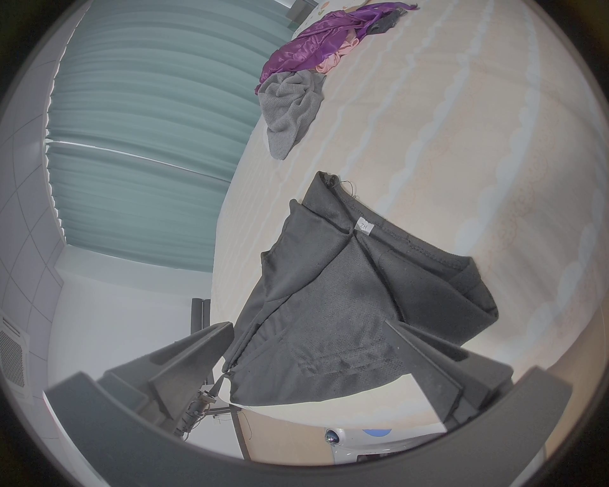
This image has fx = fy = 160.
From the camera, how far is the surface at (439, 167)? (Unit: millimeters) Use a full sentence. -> Seen from the camera, the surface at (439, 167) lies at a depth of 102 millimeters.
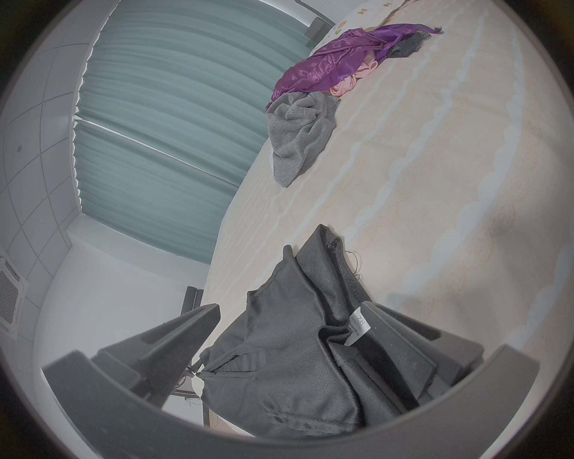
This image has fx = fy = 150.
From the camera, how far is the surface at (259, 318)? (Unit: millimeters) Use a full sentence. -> Seen from the camera, the surface at (259, 318) lies at a depth of 220 millimeters.
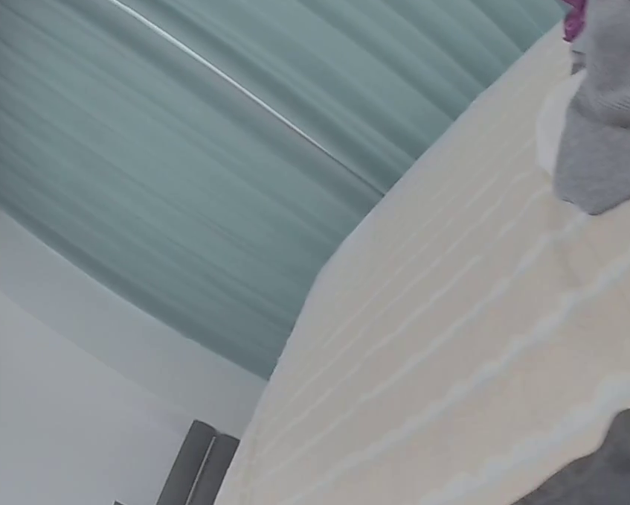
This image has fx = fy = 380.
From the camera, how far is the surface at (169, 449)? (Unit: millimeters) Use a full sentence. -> Seen from the camera, the surface at (169, 449) lies at a depth of 2180 millimeters.
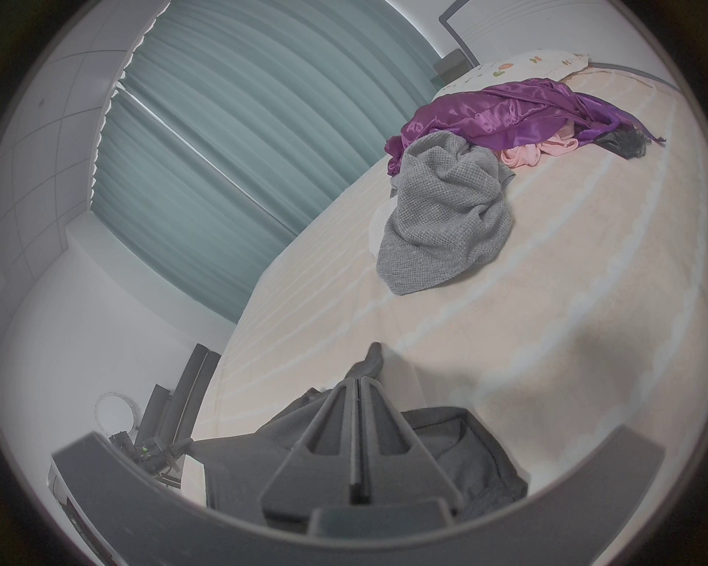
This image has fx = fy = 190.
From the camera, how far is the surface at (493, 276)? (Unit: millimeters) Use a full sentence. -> Seen from the camera, the surface at (493, 276) lies at a depth of 157 millimeters.
